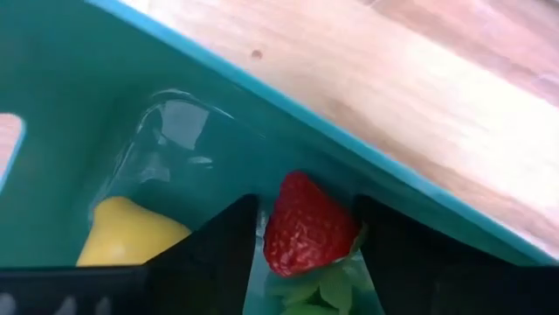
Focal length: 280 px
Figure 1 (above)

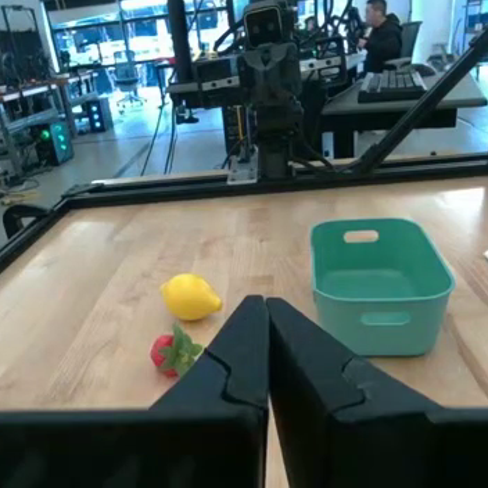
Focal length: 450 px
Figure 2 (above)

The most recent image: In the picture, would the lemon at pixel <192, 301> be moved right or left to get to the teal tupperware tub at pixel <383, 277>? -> Right.
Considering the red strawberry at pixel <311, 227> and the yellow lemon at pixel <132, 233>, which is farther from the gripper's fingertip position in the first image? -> The yellow lemon.
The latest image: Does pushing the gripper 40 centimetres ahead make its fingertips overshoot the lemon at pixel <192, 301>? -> Yes.
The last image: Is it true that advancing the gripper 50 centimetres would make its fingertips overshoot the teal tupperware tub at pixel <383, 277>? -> Yes.
